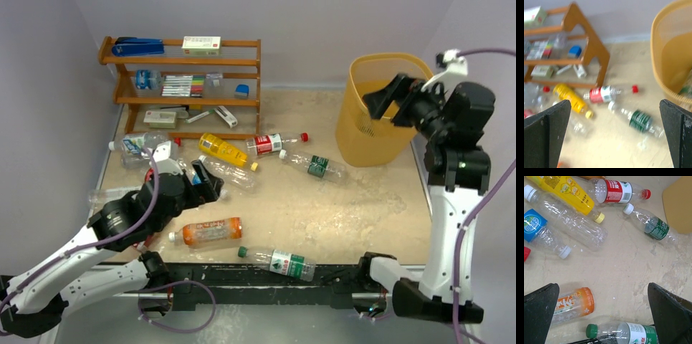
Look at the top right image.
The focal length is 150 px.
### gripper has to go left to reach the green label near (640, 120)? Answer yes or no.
No

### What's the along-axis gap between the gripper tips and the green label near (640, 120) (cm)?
13.8 cm

